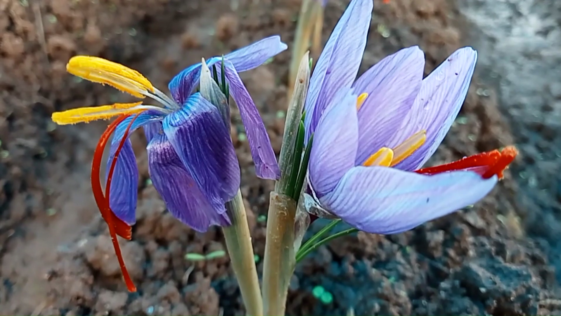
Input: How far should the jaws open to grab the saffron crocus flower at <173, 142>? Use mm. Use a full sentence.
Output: To grasp the saffron crocus flower at <173, 142>, the gripper must open about 43 mm.
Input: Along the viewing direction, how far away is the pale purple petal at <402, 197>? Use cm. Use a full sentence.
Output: The camera sees the pale purple petal at <402, 197> at a depth of 10.8 cm.
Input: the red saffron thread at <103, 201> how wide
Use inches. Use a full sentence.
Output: The breadth of the red saffron thread at <103, 201> is about 0.1 in.
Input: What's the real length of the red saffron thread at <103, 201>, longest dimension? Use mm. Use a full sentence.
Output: Lengthwise, the red saffron thread at <103, 201> comes in at around 31 mm.
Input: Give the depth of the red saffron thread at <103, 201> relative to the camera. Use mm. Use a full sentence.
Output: The distance between the lens and the red saffron thread at <103, 201> is 130 mm.
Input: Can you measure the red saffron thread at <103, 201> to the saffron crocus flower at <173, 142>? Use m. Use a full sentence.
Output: Measured in 3D, the distance from the red saffron thread at <103, 201> to the saffron crocus flower at <173, 142> is 0.020 m.
